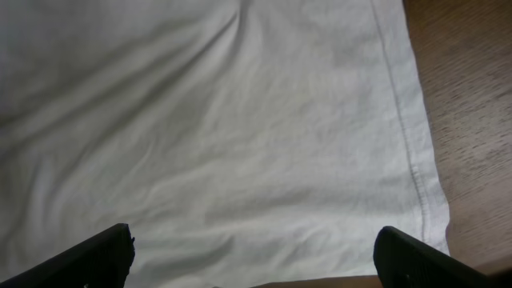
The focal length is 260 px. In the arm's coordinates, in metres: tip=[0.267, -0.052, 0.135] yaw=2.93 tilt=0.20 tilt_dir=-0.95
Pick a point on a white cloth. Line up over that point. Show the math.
White cloth: at (216, 124)
Spot straight below the gripper: (278, 135)
Offset right in the image ~ -0.057 m
Offset up in the image ~ 0.008 m
Image right, in the arm's axes = (cos(yaw), sin(yaw)) = (cos(2.93), sin(2.93)) = (-0.978, 0.210)
Image up, in the arm's axes = (-sin(yaw), cos(yaw)) = (-0.210, -0.978)
Move = offset right * image right + offset up * image up = -0.057 * (-0.978, 0.210) + 0.008 * (-0.210, -0.978) = (0.054, -0.020) m
Target = tip + move = (0.267, -0.052) + (0.054, -0.020) = (0.321, -0.072) m
Distance to move = sqrt(0.054**2 + (-0.020)**2) = 0.058 m
Already lined up (within 0.02 m)? 0.058 >= 0.02, so no
